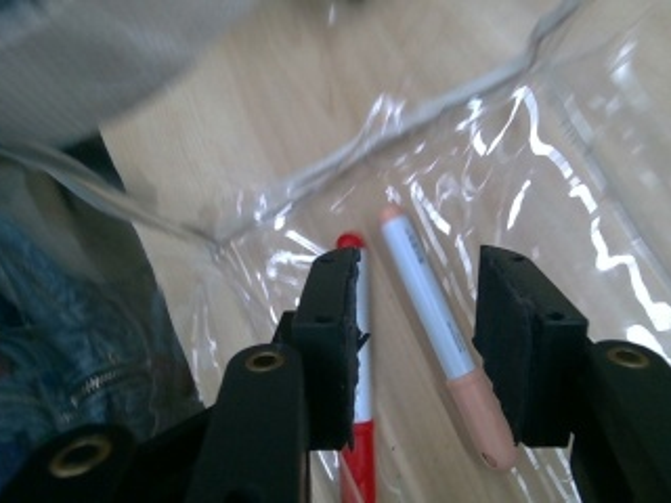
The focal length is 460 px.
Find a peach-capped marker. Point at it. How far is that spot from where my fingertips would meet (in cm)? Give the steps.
Where the fingertips would meet: at (414, 278), depth ~ 11.2 cm
Peach-capped marker: at (437, 323), depth ~ 21.4 cm
Forward = object depth - fingertip depth = 21.4 - 11.2 = 10.2 cm
Right of the fingertips ~ 1.9 cm
Down from the fingertips ~ 2.7 cm
Total distance = sqrt(forward**2 + right**2 + down**2) = sqrt(10.2**2 + 1.9**2 + 2.7**2) = 10.7 cm
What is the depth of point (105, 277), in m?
0.30
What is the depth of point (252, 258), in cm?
24.1
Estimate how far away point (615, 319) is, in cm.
22.2
